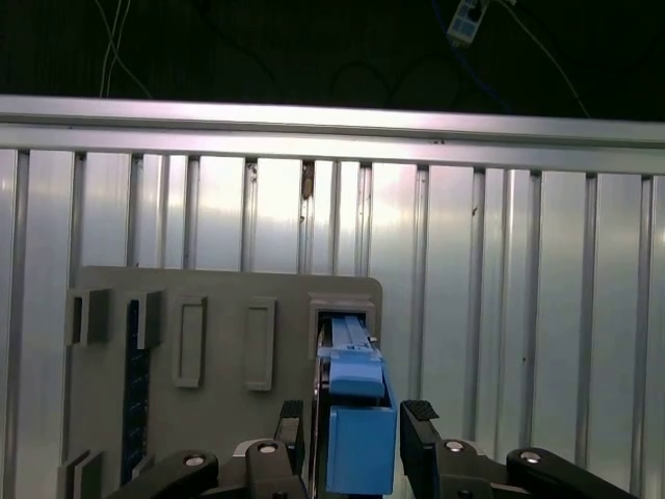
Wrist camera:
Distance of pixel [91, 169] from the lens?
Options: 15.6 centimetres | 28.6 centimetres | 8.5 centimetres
28.6 centimetres
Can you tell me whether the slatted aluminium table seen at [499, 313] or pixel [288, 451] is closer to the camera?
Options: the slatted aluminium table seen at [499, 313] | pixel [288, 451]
pixel [288, 451]
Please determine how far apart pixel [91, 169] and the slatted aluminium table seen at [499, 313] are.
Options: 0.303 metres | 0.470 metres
0.303 metres
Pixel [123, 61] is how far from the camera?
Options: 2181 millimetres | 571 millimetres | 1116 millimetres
1116 millimetres
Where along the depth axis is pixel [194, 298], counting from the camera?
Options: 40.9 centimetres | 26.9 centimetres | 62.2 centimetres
26.9 centimetres
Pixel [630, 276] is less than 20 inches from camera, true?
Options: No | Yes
Yes
